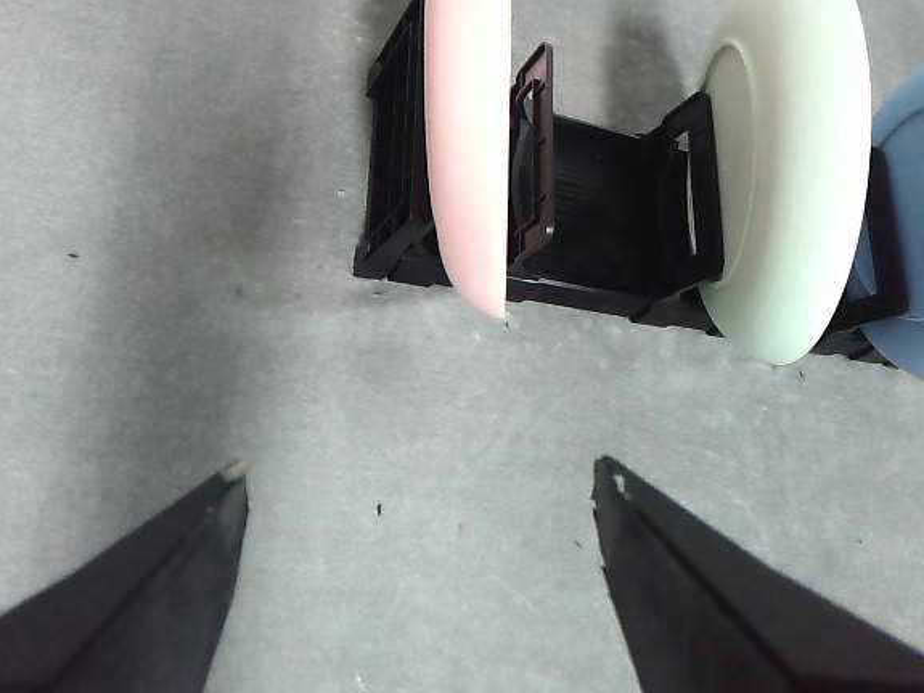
How far does the hand have to reach forward to get level with the blue plate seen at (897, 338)?
294 millimeters
Should the end effector go left or right so it's aligned with the blue plate?
right
